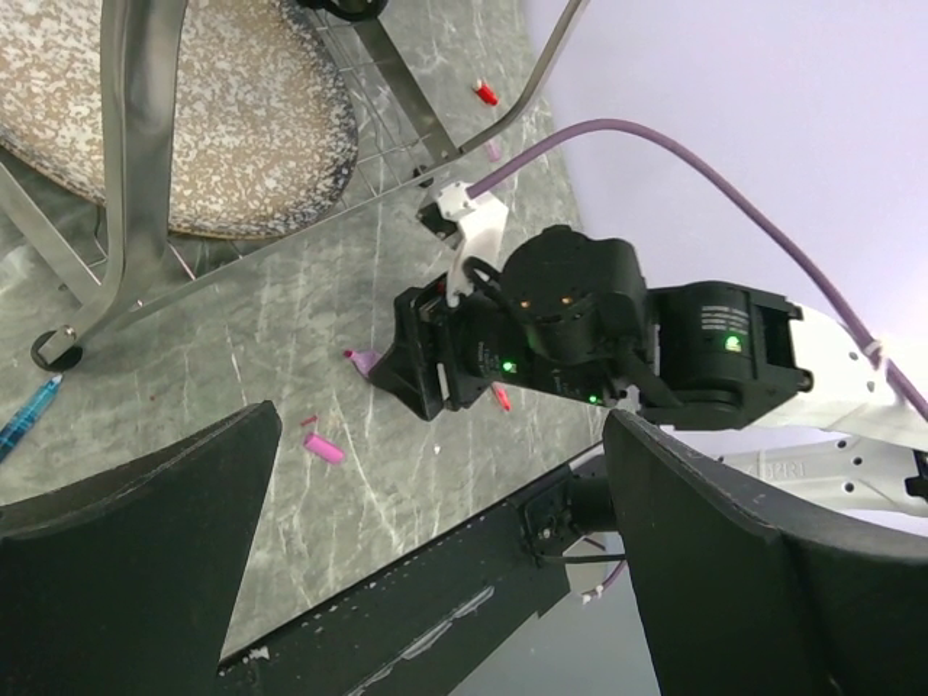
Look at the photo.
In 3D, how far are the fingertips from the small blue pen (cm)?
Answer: approximately 27.4 cm
